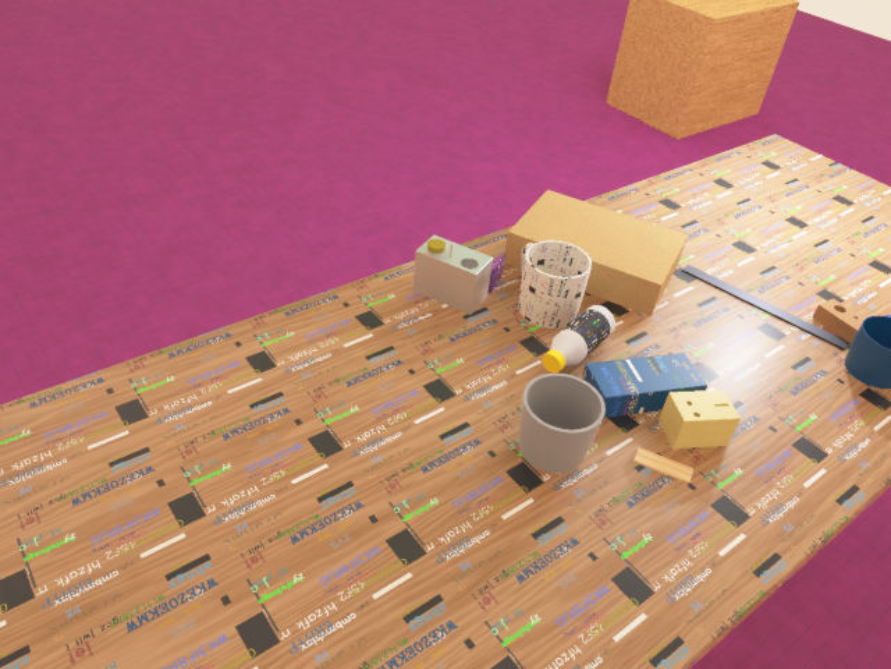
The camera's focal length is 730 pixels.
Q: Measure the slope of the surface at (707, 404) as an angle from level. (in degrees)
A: 1
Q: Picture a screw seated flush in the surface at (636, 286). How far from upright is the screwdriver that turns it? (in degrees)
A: 89
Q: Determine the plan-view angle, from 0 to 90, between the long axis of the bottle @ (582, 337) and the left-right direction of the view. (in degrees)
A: 50
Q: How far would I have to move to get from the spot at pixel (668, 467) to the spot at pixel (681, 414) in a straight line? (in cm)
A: 6.7
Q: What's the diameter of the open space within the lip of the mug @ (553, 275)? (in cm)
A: 9.1
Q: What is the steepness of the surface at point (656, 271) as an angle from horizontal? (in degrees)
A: 0
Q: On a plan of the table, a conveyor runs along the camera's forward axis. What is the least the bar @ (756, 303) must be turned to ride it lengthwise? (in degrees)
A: 52
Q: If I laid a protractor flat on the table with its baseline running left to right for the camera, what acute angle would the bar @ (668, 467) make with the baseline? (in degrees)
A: 26
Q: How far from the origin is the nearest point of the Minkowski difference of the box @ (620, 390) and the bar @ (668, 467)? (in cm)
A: 5.7
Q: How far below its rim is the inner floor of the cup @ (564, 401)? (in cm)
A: 7.7
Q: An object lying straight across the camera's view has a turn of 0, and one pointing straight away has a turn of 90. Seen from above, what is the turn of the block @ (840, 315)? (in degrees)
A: 59
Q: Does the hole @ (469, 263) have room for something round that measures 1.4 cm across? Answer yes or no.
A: yes
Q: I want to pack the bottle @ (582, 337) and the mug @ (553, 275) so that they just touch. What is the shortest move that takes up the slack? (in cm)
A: 1.3
